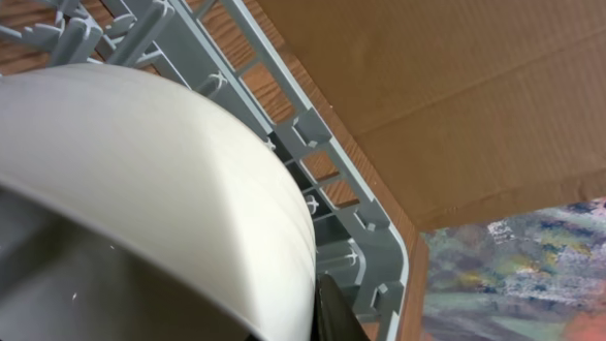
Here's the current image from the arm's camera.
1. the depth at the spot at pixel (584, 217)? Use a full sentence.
The range from the camera to the spot at pixel (584, 217) is 45.9 cm.
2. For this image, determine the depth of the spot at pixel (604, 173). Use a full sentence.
As far as I can tell, the spot at pixel (604, 173) is 40.4 cm from the camera.
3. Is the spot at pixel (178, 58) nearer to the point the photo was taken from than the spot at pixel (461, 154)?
Yes
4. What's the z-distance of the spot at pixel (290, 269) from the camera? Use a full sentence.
The camera sees the spot at pixel (290, 269) at a depth of 7.8 cm.
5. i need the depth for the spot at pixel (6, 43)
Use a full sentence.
The distance between the lens and the spot at pixel (6, 43) is 20.9 cm.
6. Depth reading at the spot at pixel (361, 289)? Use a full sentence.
The estimated depth of the spot at pixel (361, 289) from the camera is 28.6 cm.
